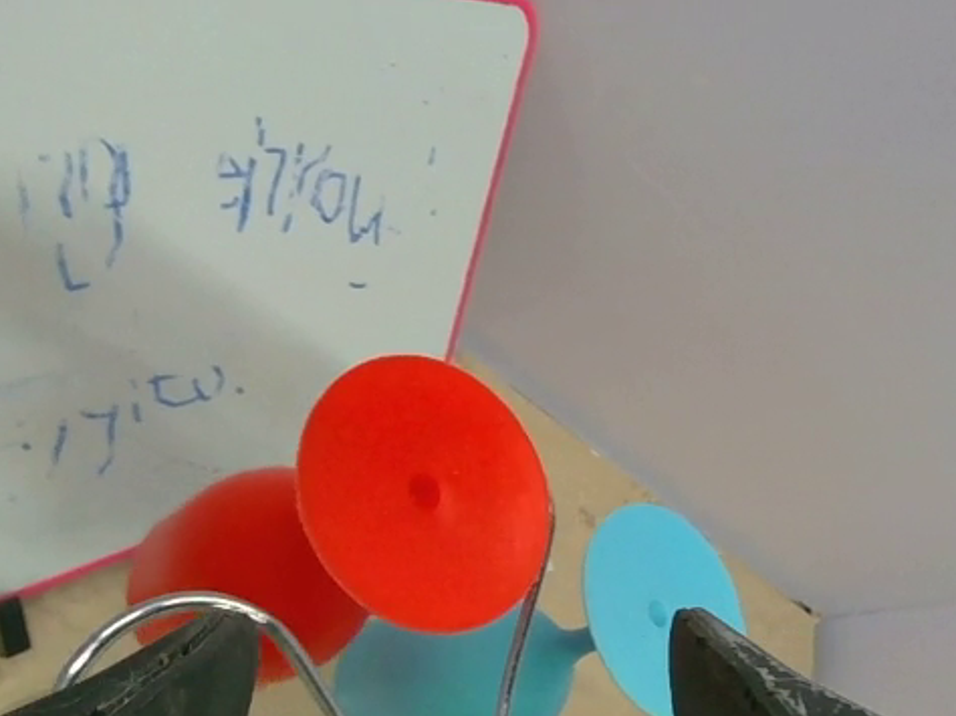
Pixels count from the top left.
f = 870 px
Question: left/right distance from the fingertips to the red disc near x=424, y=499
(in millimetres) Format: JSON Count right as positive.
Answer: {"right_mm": -13}

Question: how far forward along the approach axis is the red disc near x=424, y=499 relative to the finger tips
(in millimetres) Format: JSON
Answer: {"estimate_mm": 65}

